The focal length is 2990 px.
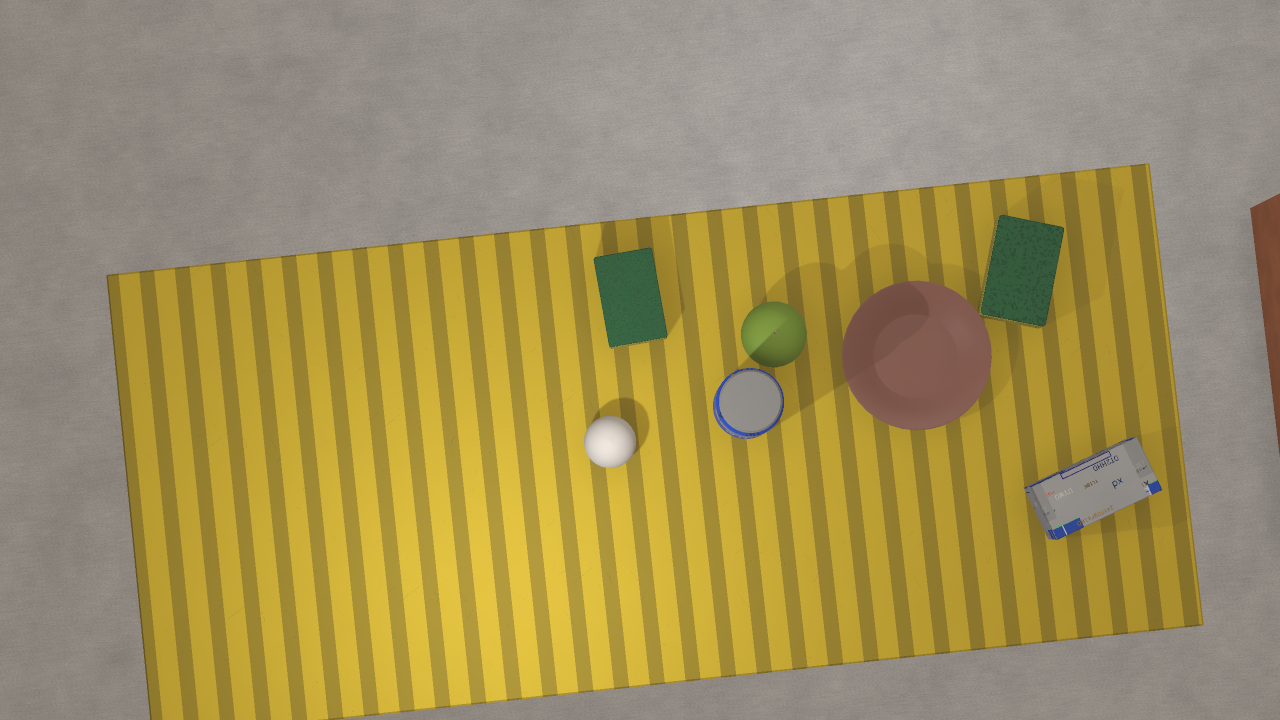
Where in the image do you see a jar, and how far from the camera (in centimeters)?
(748, 403), 312.7 centimeters

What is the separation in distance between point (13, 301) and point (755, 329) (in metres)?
1.369

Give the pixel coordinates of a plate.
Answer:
(916, 355)

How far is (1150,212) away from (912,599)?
0.499 meters

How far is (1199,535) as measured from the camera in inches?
163.06

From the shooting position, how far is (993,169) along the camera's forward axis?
416.8 centimetres

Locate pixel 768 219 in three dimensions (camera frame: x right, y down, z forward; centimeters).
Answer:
(14.1, -15.4, 328.2)

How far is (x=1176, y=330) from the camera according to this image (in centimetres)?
415.7

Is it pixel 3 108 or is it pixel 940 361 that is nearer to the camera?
pixel 940 361

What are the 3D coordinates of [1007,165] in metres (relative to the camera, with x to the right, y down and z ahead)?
(0.512, -0.271, 4.168)

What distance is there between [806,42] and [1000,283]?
3.339 feet

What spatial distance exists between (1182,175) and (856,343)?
1074 mm

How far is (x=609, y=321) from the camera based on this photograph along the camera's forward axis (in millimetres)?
3237

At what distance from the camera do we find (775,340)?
3.209m

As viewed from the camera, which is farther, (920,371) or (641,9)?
(641,9)

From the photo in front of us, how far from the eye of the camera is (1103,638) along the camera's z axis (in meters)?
4.134

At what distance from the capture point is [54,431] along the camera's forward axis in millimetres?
4145

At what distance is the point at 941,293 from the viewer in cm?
325.9

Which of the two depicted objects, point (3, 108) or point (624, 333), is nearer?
point (624, 333)
